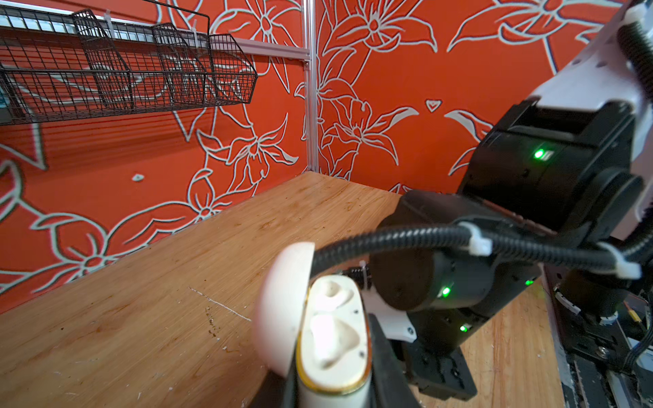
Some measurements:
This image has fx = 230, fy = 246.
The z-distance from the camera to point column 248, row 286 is 16.0 in.
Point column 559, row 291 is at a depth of 14.8 in.
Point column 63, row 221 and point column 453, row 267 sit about 24.7 in from each other.
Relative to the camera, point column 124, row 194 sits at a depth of 18.9 in.
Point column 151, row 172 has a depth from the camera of 20.2 in.
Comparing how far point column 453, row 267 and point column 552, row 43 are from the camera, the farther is point column 552, row 43.
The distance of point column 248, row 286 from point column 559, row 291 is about 20.6 in.
